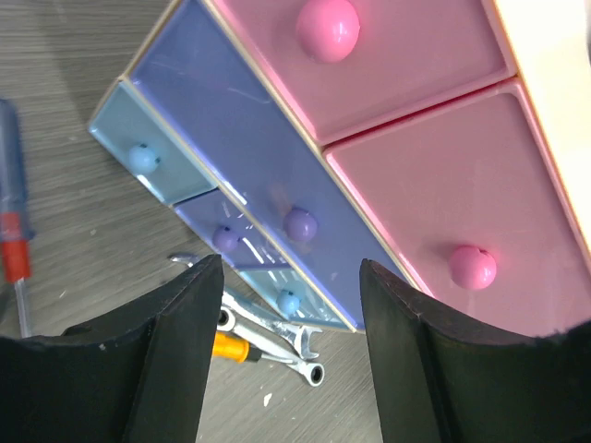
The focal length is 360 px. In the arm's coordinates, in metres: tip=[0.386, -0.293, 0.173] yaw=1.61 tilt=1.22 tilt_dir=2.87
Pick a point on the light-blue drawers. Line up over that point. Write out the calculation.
Light-blue drawers: pixel (126, 125)
Where the gripper would land: (154, 280)
Offset right in the image ≈ -0.045 m
Offset up in the image ≈ 0.087 m
Image right, in the arm's axes = (cos(yaw), sin(yaw)) = (cos(1.61), sin(1.61)) = (-0.039, 0.999)
Image up, in the arm's axes = (-sin(yaw), cos(yaw)) = (-0.999, -0.039)
Move = offset right × image right + offset up × image up = -0.045 × (-0.039, 0.999) + 0.087 × (-0.999, -0.039) = (-0.085, -0.048) m
New position = tip + move = (0.386, -0.293) + (-0.085, -0.048) = (0.301, -0.341) m
Distance to move = √((-0.085)² + (-0.048)²) = 0.098 m
Lined up already (within 0.02 m)? 0.098 ≥ 0.02, so no
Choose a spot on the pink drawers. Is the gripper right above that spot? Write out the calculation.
Pink drawers: pixel (435, 175)
Where the gripper would land: (154, 280)
Offset right in the image ≈ 0.027 m
Offset up in the image ≈ 0.031 m
Image right, in the arm's axes = (cos(yaw), sin(yaw)) = (cos(1.61), sin(1.61)) = (-0.039, 0.999)
Image up, in the arm's axes = (-sin(yaw), cos(yaw)) = (-0.999, -0.039)
Move = offset right × image right + offset up × image up = 0.027 × (-0.039, 0.999) + 0.031 × (-0.999, -0.039) = (-0.032, 0.026) m
New position = tip + move = (0.386, -0.293) + (-0.032, 0.026) = (0.354, -0.267) m
Distance to move = √((-0.032)² + 0.026²) = 0.041 m
Lined up (within 0.02 m)? 0.041 ≥ 0.02, so no
